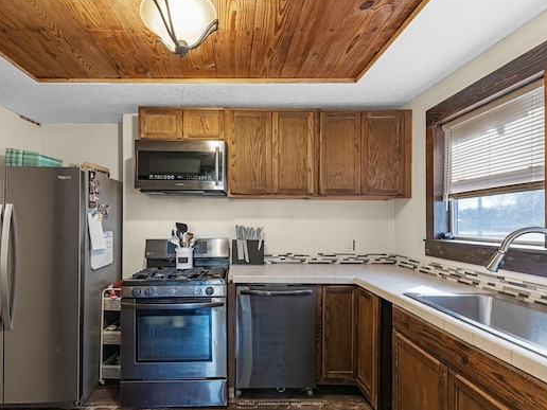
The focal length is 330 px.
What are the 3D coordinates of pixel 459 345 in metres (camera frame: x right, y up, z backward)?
(0.74, -0.56, -1.38)

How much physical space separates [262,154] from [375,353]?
167cm

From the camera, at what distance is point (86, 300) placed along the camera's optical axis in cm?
224

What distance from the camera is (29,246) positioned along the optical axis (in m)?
2.12

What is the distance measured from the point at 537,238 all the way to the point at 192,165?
2.19 metres

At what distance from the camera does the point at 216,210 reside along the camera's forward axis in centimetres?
302

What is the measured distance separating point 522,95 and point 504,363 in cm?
140

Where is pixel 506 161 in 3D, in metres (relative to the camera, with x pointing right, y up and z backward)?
(1.30, 0.24, -1.97)

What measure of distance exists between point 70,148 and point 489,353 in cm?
357

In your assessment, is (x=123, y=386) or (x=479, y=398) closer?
(x=479, y=398)

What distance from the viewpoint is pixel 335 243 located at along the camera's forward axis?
122 inches

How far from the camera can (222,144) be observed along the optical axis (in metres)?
2.61

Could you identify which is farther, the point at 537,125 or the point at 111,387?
the point at 111,387

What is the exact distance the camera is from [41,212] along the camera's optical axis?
215 cm

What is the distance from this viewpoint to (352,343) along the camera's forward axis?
95.4 inches

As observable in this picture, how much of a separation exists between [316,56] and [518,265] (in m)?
1.60

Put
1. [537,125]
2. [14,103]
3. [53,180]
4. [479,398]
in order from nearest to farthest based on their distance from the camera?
[479,398] → [537,125] → [53,180] → [14,103]

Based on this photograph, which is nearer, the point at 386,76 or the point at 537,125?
the point at 537,125

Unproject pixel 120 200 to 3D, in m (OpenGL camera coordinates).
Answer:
(-1.37, 0.04, -2.90)

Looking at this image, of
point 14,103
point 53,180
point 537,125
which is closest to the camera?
point 537,125

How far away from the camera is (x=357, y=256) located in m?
3.10

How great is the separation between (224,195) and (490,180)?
1912 millimetres

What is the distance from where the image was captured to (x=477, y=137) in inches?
86.3
